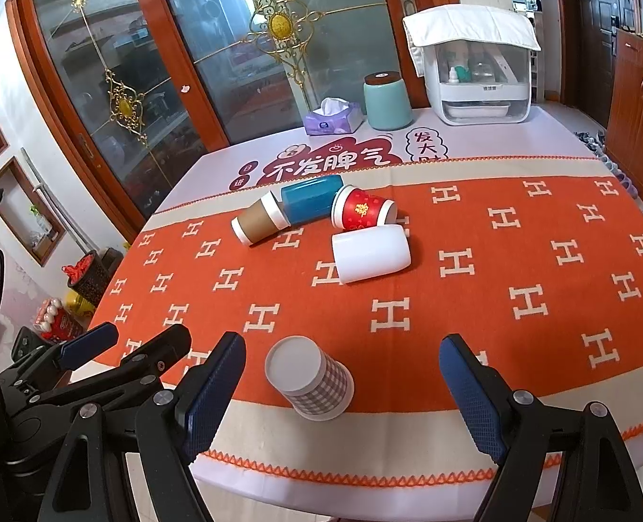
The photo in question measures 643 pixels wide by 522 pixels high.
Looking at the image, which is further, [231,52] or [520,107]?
[231,52]

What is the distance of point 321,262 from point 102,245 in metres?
1.75

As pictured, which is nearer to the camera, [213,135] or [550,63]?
[213,135]

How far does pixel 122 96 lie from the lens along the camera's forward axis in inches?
32.64

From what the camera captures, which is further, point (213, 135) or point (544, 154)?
point (213, 135)

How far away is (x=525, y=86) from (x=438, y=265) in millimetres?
564

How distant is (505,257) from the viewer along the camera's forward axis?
345 millimetres

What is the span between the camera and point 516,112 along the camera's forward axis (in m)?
0.56

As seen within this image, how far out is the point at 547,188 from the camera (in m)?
0.40

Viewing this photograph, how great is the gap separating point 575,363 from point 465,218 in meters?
0.28

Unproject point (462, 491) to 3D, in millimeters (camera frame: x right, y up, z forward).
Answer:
(131, -223, 188)

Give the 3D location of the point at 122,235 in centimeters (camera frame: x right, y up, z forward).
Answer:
(-114.9, 14.6, 138.4)

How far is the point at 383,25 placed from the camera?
62.0 centimetres

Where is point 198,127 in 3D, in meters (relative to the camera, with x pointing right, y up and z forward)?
(-0.446, 0.474, 0.900)

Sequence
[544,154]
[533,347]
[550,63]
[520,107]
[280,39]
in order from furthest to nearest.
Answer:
[550,63]
[280,39]
[520,107]
[544,154]
[533,347]

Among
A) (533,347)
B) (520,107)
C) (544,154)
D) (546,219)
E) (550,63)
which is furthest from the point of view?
(550,63)

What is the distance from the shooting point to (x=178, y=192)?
81.8 centimetres

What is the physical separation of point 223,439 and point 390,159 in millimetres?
590

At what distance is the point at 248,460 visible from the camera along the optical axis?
27.2 cm

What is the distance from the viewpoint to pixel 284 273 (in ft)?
1.48

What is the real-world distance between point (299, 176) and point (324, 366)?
0.49 metres

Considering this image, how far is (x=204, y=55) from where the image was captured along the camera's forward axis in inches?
28.14

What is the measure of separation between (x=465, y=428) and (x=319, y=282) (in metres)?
0.27
